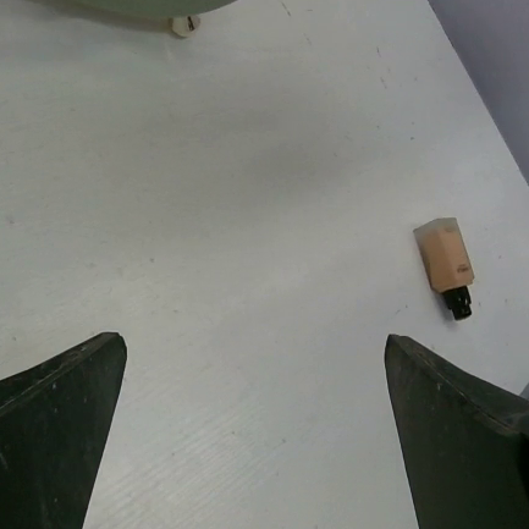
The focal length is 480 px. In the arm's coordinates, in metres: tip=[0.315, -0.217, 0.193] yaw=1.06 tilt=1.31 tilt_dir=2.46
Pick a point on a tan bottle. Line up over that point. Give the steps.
Tan bottle: pixel (442, 249)
Spot straight below the gripper: (106, 409)
Offset right in the image ≈ 0.292 m
Offset up in the image ≈ 0.170 m
Image right, in the arm's axes = (cos(yaw), sin(yaw)) = (cos(1.06), sin(1.06)) = (0.489, 0.872)
Image up, in the arm's axes = (-sin(yaw), cos(yaw)) = (-0.872, 0.489)
Move = offset right · image right + offset up · image up = 0.292 · (0.489, 0.872) + 0.170 · (-0.872, 0.489) = (-0.005, 0.338) m
New position = tip + move = (0.315, -0.217) + (-0.005, 0.338) = (0.310, 0.121) m
Distance to move = √((-0.005)² + 0.338²) = 0.338 m
Lined up already (within 0.02 m)? 0.338 ≥ 0.02, so no
